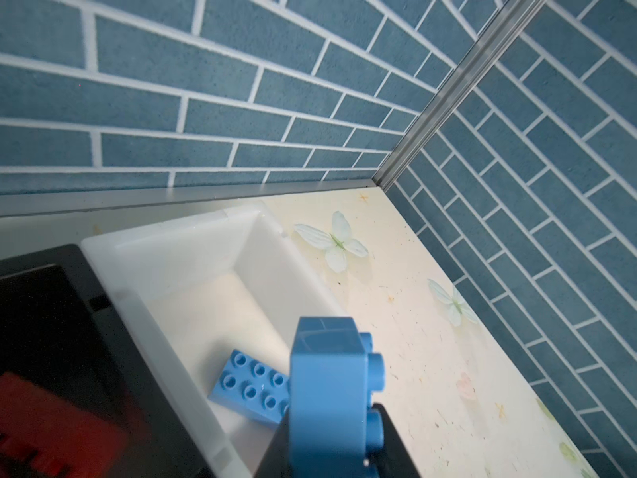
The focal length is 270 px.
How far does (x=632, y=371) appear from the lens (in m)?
0.367

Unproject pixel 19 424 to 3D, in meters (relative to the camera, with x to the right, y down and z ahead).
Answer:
(-0.139, 0.081, 0.128)

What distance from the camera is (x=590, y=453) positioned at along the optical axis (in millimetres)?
414

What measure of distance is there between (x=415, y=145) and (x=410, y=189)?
0.283 ft

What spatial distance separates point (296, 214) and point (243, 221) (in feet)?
0.513

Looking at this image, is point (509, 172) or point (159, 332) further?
point (509, 172)

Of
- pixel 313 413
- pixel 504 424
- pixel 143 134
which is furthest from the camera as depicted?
pixel 504 424

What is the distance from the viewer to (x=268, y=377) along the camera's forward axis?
0.664ft

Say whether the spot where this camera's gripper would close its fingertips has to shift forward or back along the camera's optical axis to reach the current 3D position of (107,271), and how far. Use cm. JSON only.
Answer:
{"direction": "forward", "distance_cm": 4.8}

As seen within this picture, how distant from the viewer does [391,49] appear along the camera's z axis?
339 millimetres

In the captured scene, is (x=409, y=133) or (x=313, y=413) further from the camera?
(x=409, y=133)

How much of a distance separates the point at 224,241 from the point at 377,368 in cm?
17.4

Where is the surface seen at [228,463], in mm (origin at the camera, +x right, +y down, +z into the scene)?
(-40, 93, 116)

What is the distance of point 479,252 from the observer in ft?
1.619

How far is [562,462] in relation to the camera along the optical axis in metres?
0.344

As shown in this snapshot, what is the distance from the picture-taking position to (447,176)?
51.4cm

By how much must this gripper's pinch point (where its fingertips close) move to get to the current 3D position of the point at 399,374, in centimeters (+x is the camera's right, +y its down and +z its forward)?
(8.7, 9.0, 20.2)

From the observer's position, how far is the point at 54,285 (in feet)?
0.455

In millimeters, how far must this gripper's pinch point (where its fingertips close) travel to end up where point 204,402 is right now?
70

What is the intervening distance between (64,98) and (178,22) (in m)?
0.093

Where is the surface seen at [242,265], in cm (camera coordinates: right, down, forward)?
(-7.0, 2.5, 25.5)

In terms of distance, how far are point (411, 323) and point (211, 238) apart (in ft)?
0.921

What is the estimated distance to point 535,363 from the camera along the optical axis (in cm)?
45.5

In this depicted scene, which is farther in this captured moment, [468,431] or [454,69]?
[454,69]

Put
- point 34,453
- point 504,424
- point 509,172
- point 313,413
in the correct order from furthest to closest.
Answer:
1. point 509,172
2. point 504,424
3. point 34,453
4. point 313,413

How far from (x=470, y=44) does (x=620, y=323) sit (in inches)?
18.24

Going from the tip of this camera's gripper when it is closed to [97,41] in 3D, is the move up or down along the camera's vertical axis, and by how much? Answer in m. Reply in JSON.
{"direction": "up", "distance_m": 0.176}
